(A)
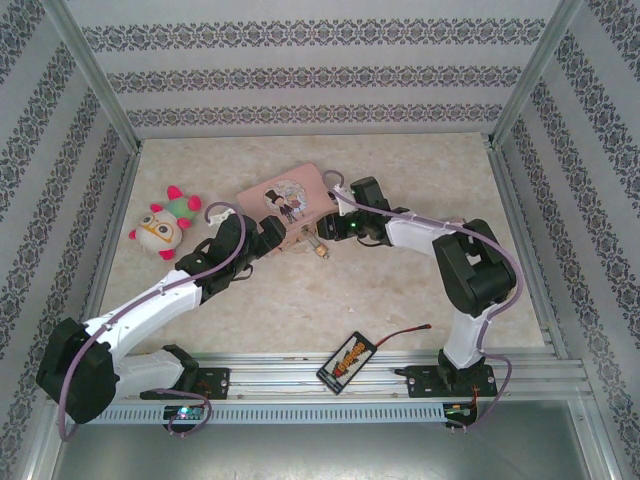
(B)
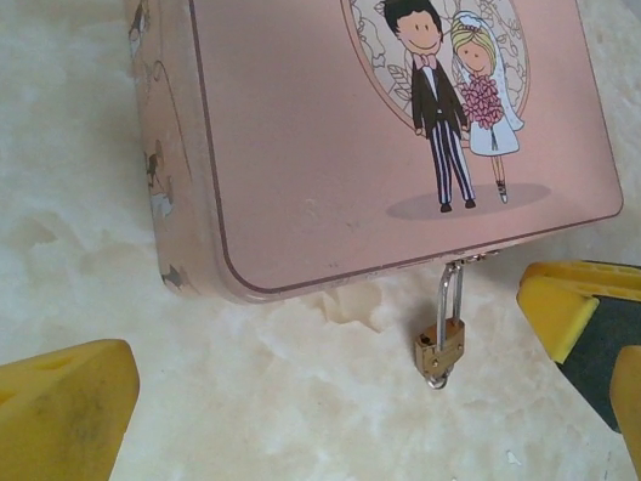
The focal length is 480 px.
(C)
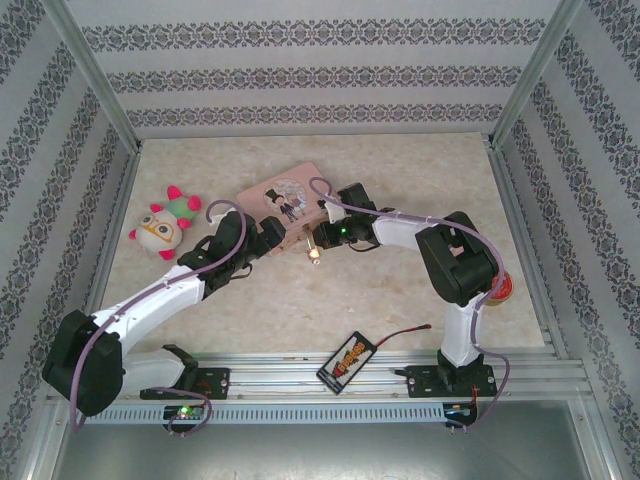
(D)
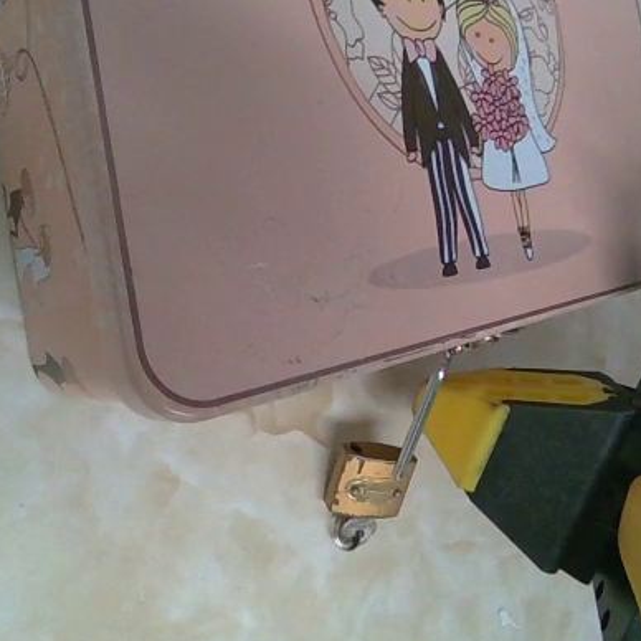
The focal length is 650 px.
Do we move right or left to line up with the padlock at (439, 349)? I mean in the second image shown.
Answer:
Right.
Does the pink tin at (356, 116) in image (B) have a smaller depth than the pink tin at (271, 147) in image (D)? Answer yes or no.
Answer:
No.
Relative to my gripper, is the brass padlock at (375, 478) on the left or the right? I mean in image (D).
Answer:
Right.
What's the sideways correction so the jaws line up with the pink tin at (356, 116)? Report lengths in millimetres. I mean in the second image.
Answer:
Left: 7 mm.
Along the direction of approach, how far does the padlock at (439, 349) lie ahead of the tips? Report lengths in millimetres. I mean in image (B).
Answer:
Approximately 133 mm.
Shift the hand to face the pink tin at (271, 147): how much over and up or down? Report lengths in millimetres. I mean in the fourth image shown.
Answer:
Left: 6 mm; up: 31 mm.
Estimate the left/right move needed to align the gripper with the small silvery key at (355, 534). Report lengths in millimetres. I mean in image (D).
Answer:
Right: 23 mm.
